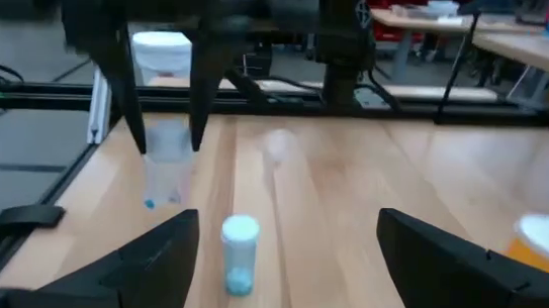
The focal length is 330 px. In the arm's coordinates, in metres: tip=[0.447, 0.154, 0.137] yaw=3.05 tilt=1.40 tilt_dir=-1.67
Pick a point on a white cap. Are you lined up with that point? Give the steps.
White cap: pixel (240, 230)
Where the gripper would land if lowered vertically: below the image
Offset right in the image ≈ -0.020 m
Offset up in the image ≈ 0.087 m
Image right, in the arm's axes = (cos(yaw), sin(yaw)) = (cos(3.05), sin(3.05)) = (-0.996, 0.091)
Image up, in the arm's axes = (-sin(yaw), cos(yaw)) = (-0.091, -0.996)
Move = offset right × image right + offset up × image up = -0.020 × (-0.996, 0.091) + 0.087 × (-0.091, -0.996) = (0.012, -0.088) m
Target = tip + move = (0.447, 0.154) + (0.012, -0.088) = (0.459, 0.066) m
Length of the move = √(0.012² + (-0.088)²) = 0.089 m
Lined up (within 0.02 m)? 0.089 ≥ 0.02, so no
